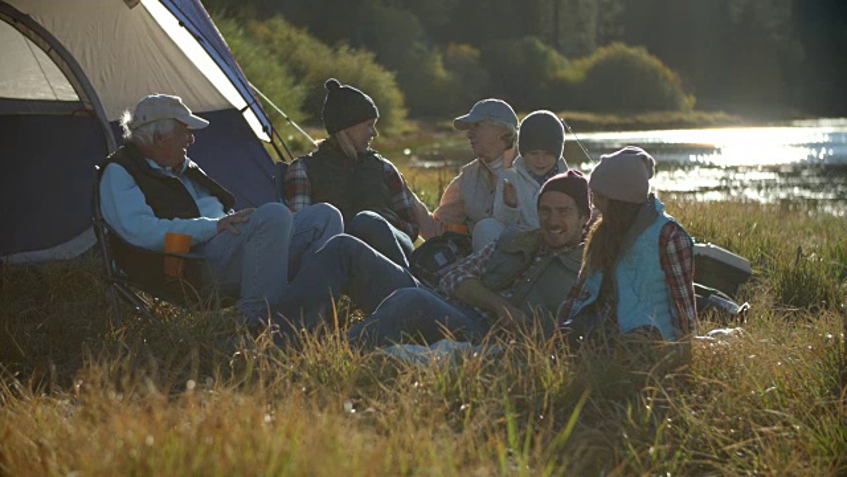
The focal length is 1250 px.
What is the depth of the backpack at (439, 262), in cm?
542.0
